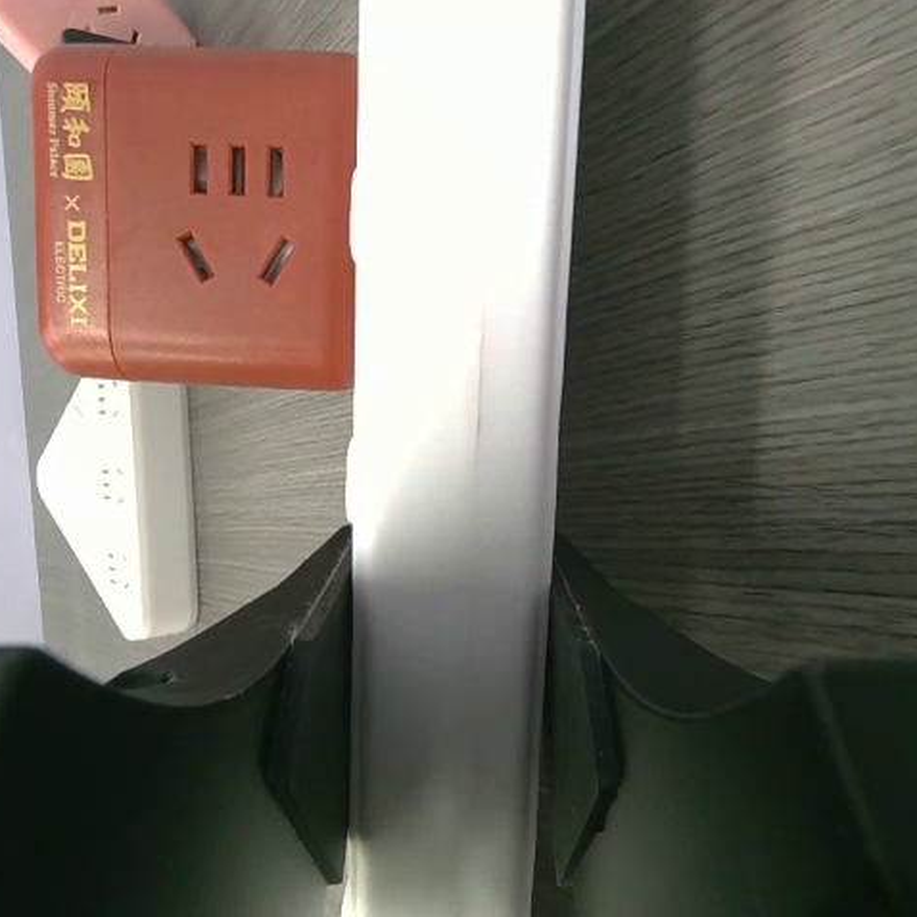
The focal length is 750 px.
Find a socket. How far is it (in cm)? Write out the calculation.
Position in the image: (215, 275)
Opposite edges: (190, 382), (195, 49)
Size in pixels = √((195 - 190)² + (382 - 49)²) = 333 px
Real size ≈ 5.3 cm
Distance from the camera = focal length · real size / size in pixels = 750 · 5.3 / 333 = 11.9 cm
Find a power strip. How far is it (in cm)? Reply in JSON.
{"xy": [116, 457], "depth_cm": 35.5}
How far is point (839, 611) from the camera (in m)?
0.125
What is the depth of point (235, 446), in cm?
32.3
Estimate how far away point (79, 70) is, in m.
0.116
